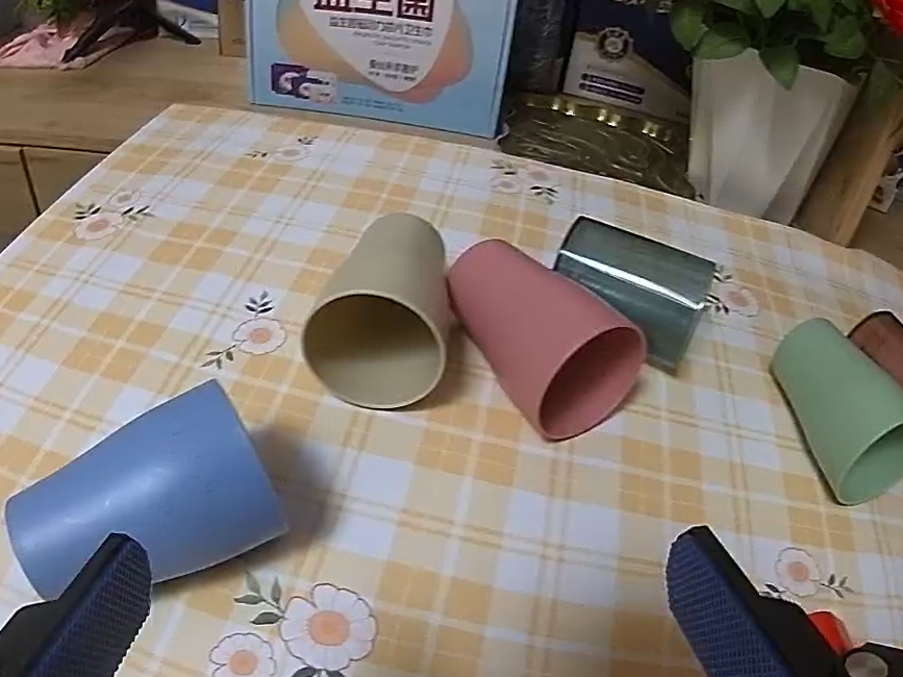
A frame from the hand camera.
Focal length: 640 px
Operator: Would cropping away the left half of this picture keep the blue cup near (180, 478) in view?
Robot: no
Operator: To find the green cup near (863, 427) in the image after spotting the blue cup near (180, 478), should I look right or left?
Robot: right
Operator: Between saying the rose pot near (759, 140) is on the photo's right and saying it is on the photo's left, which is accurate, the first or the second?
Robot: the first
